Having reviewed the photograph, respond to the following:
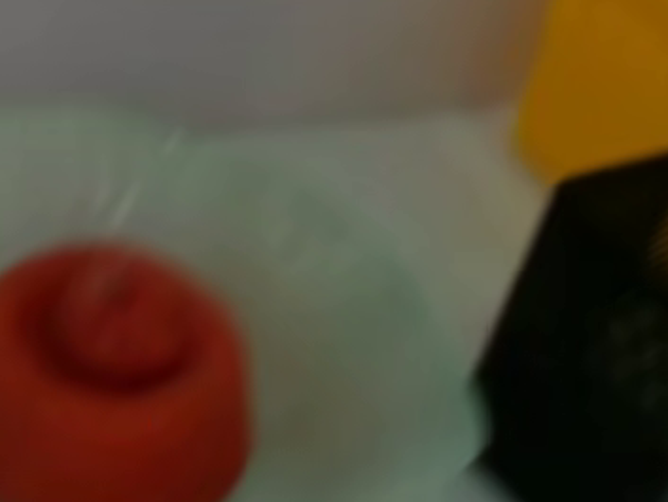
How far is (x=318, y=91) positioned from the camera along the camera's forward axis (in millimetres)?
506

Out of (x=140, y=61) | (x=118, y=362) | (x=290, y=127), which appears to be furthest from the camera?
(x=290, y=127)

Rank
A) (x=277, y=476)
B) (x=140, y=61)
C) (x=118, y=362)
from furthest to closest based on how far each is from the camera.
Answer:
(x=140, y=61)
(x=277, y=476)
(x=118, y=362)

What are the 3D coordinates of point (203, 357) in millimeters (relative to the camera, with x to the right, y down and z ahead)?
(-35, 29, 311)

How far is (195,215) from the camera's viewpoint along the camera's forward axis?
38.0 centimetres

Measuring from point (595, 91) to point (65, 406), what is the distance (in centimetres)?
28.2

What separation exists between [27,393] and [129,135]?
11.8 cm

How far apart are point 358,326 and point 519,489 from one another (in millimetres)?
71

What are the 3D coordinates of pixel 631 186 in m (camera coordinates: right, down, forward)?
(0.087, -0.019, 0.338)

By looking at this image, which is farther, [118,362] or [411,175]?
[411,175]

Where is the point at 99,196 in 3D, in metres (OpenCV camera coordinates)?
(-0.076, -0.018, 0.378)

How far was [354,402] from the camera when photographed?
0.340 meters

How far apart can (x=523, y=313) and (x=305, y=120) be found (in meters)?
0.208

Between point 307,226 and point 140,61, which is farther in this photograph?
point 140,61

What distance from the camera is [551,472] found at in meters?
0.339

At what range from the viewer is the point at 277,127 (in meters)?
0.507

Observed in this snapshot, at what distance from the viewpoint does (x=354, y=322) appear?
1.153ft

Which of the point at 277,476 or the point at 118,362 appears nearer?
the point at 118,362

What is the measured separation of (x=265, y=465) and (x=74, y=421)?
0.242 feet

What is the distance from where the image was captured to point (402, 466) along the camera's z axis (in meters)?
0.311

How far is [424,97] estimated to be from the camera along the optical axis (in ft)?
1.781

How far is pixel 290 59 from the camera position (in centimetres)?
48.6

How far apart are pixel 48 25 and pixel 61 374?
17.0 centimetres
